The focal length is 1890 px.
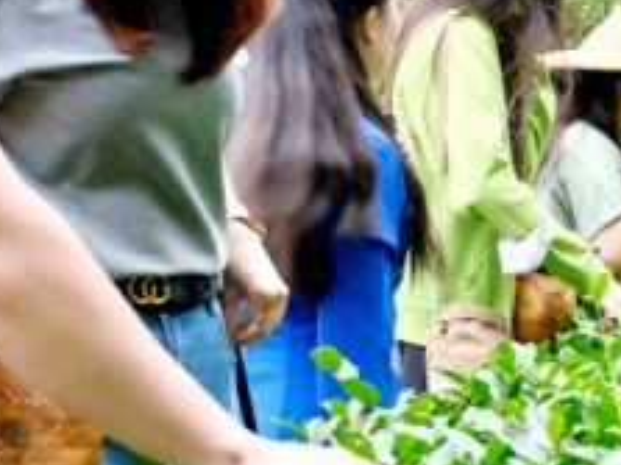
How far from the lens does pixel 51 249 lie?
5.42 ft

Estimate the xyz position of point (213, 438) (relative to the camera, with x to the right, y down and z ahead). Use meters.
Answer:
(-0.09, 0.19, 1.72)

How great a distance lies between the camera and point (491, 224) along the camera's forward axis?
450 centimetres

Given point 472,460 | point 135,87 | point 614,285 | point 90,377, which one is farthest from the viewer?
point 614,285

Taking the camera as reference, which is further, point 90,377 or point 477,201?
point 477,201

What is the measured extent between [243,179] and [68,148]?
1743 mm

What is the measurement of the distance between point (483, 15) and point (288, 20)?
0.48 m

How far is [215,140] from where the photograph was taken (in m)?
2.99

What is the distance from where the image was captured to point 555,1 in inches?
194

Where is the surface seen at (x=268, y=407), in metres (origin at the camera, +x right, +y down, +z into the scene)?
(-0.10, 0.42, 4.57)

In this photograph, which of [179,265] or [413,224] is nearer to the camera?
[179,265]

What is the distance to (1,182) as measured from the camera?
1641mm

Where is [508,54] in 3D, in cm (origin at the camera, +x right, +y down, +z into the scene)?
(49, -44, 468)

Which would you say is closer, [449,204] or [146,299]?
[146,299]

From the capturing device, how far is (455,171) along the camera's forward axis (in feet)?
14.8

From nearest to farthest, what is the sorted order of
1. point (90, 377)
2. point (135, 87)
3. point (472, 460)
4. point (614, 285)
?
1. point (90, 377)
2. point (472, 460)
3. point (135, 87)
4. point (614, 285)

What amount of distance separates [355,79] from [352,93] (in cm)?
7

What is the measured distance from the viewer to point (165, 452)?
1724mm

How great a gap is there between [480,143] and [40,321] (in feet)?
9.50

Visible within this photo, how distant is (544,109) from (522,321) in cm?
67

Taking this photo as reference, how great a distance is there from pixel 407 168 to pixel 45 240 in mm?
3160

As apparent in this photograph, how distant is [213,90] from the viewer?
2.96 m

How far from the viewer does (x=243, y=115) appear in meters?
4.61
